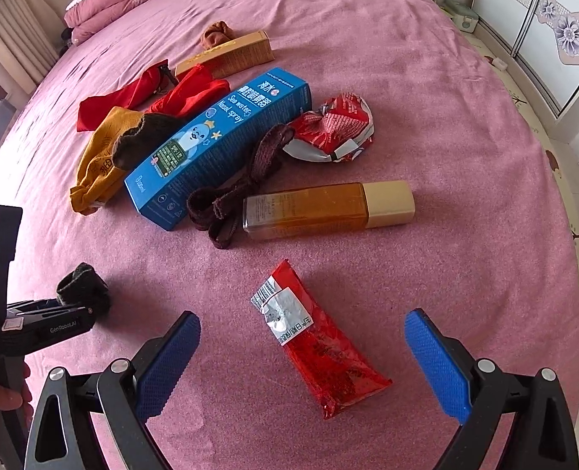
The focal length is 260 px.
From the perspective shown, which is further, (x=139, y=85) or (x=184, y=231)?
(x=139, y=85)

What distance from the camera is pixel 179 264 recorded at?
0.201m

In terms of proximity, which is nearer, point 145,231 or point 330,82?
point 145,231

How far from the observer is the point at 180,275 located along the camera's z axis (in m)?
0.197

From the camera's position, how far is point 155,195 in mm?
175

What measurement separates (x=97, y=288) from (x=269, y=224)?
6.70 inches

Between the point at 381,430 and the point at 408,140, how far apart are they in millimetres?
241

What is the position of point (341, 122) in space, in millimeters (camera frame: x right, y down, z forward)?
(42, -92, 193)

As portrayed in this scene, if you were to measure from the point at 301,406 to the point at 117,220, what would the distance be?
0.249 m

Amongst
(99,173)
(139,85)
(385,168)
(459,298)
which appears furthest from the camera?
(139,85)

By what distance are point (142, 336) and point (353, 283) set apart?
181 millimetres

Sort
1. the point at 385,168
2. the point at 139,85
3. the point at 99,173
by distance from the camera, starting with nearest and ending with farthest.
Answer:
the point at 385,168, the point at 99,173, the point at 139,85

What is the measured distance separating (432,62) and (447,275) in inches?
11.38

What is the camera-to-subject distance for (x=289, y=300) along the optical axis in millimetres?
152

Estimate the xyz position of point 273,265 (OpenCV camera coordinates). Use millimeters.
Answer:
(-12, 22, 188)

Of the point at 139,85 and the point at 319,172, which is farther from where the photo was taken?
the point at 139,85

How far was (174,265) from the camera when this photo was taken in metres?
0.202

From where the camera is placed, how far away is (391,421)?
0.435ft

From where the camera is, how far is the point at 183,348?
97 millimetres

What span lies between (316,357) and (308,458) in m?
0.086

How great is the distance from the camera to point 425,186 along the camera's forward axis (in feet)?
0.625

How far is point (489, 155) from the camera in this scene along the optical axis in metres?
0.194

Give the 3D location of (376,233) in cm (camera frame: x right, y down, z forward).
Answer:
(6.5, -0.1, 18.4)
